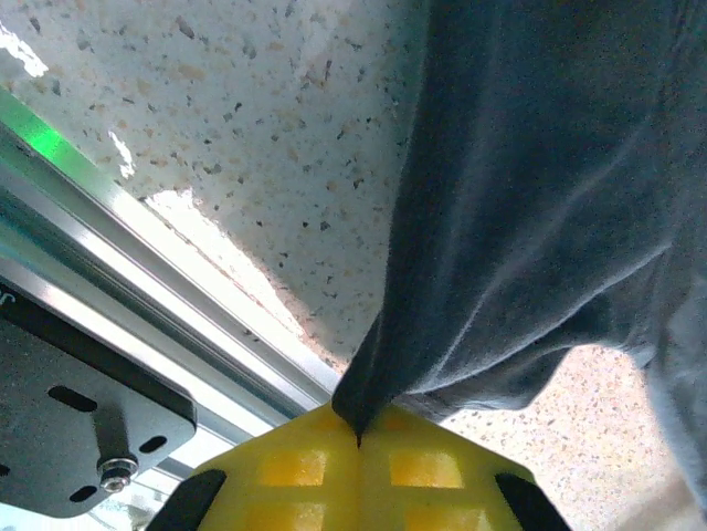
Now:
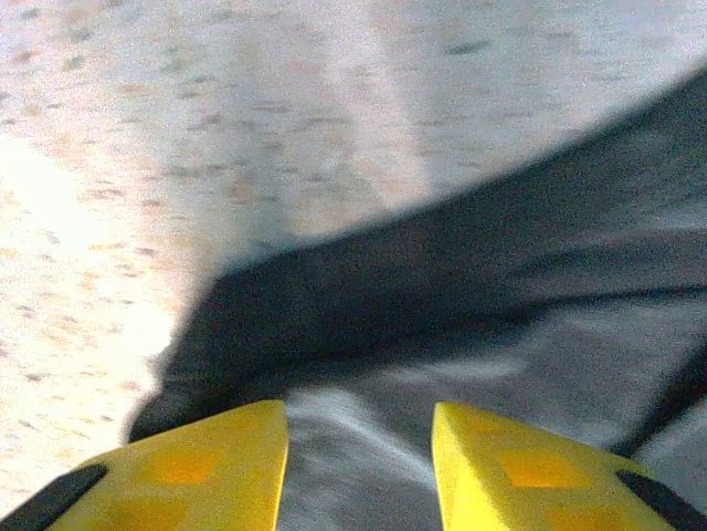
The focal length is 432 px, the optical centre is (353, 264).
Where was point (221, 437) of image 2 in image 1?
on the gripper
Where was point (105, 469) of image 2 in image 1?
on the gripper
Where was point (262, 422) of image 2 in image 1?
on the gripper
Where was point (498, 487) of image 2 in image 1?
on the gripper
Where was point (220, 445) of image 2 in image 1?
on the gripper
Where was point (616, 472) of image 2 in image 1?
on the gripper
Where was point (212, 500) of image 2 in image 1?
on the gripper
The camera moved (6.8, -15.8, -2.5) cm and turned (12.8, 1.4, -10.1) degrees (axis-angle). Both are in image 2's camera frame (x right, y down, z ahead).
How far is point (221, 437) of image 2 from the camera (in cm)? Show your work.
In image 1: it moves with the camera, so can't triangulate
Depth by eye ~ 7.3 cm
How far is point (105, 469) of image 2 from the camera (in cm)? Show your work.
In image 1: it moves with the camera, so can't triangulate
Depth by eye ~ 6.3 cm
